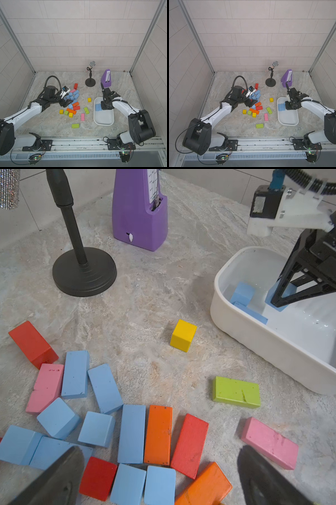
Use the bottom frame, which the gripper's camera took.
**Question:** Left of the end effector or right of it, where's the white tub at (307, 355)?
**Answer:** right

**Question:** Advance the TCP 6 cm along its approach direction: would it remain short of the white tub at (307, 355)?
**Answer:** Yes

